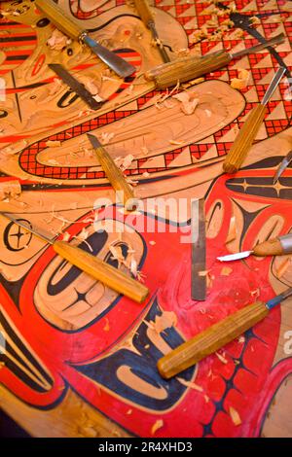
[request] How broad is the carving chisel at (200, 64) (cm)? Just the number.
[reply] 3.0
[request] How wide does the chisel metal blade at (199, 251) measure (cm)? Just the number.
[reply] 1.8
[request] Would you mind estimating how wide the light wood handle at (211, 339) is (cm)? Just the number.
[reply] 2.7
